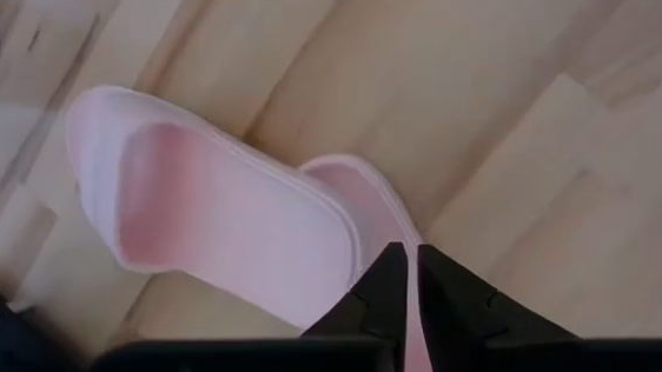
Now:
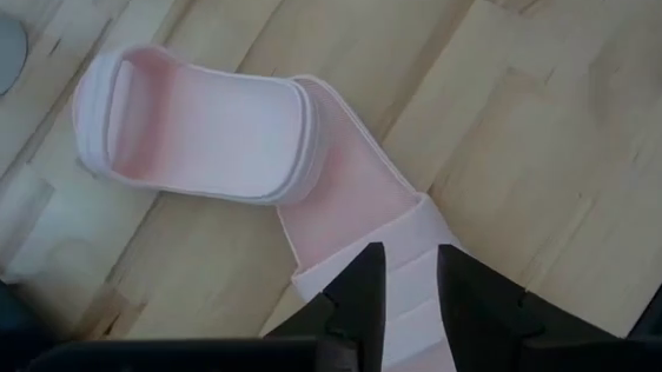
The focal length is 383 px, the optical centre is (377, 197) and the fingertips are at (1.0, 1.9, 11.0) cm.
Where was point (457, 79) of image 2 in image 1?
[521, 172]
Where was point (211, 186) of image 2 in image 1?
[226, 283]
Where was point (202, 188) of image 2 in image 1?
[215, 282]
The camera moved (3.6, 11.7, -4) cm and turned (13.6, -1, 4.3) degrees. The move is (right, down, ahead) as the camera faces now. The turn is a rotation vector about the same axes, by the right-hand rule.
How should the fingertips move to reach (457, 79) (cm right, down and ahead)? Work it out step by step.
In image 1: (521, 172)
Lens distortion: small
With the camera's turn undone = (521, 172) rotated by (-13.6, 1, -4.3) degrees = (531, 252)
Disparity in y = 252 - 79 = 173 px
Pixels from centre = 252 - 197 = 55 px
Depth = (focal length * move down - pixels from centre * move ahead) / disparity = (383 * 11.7 - 55 * (-4)) / 173 = (4481.1 - (-220)) / 173 = 4701.1 / 173 = 27.2 cm
Right of the camera = (x - centre x) * depth / focal length = (457 - 377) * 27.2 / 383 = 5.7 cm
Down from the camera = (y - centre y) * depth / focal length = (79 - 197) * 27.2 / 383 = -8.4 cm
From the fingertips = (right, down, depth) - fingertips = (5.7, -8.4, 27.2) - (1.0, 1.9, 11.0) = (4.7, -10.3, 16.2) cm
Between the fingers? no
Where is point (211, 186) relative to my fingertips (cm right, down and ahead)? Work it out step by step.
In image 1: (226, 283)
Lens distortion: small
With the camera's turn undone = (226, 283) rotated by (-13.6, 1, -4.3) degrees = (231, 397)
Disparity in y = 397 - 186 = 211 px
Pixels from centre = 397 - 197 = 200 px
Depth = (focal length * move down - pixels from centre * move ahead) / disparity = (383 * 11.7 - 200 * (-4)) / 211 = (4481.1 - (-800)) / 211 = 5281.1 / 211 = 25.0 cm
Right of the camera = (x - centre x) * depth / focal length = (211 - 377) * 25.0 / 383 = -10.8 cm
Down from the camera = (y - centre y) * depth / focal length = (186 - 197) * 25.0 / 383 = -0.7 cm
From the fingertips = (right, down, depth) - fingertips = (-10.8, -0.7, 25.0) - (1.0, 1.9, 11.0) = (-11.8, -2.6, 14.0) cm
Between the fingers? no
